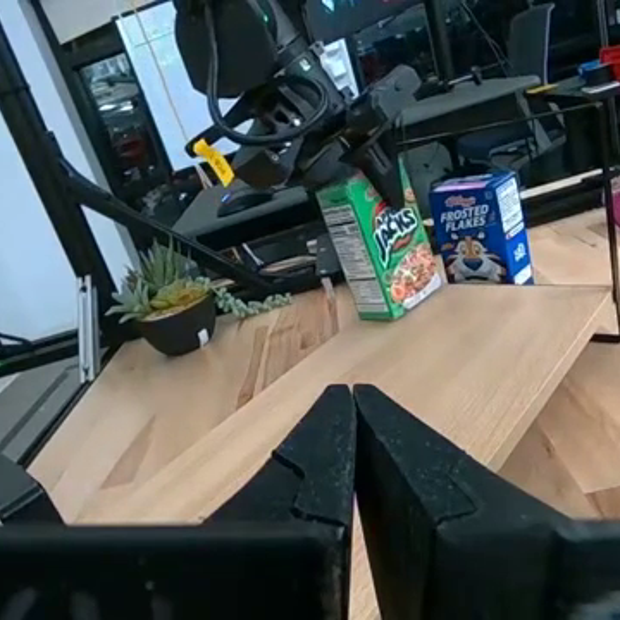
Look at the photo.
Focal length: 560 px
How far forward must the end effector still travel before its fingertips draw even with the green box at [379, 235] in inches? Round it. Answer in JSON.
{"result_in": 14}
